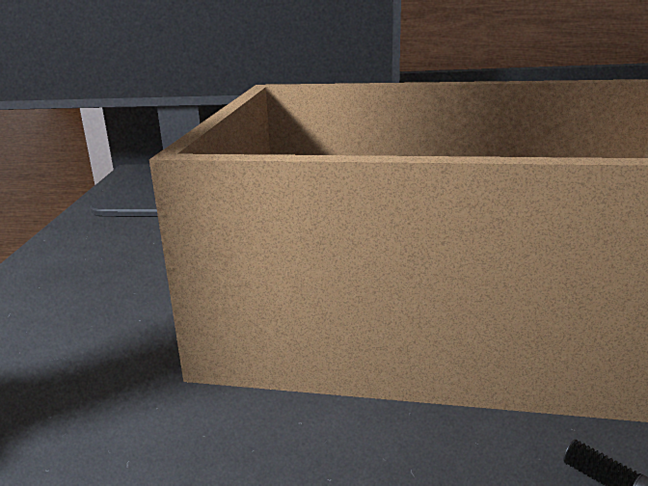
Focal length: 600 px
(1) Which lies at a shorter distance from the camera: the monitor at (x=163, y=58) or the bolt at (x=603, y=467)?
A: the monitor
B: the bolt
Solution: B
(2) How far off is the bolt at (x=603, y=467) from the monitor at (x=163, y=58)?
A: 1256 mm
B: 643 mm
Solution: B
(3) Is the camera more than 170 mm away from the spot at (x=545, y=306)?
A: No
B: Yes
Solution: B
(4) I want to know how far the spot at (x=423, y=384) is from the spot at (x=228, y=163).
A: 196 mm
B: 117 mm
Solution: A
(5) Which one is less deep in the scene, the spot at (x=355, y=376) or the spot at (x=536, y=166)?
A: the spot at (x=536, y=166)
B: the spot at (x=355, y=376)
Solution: A
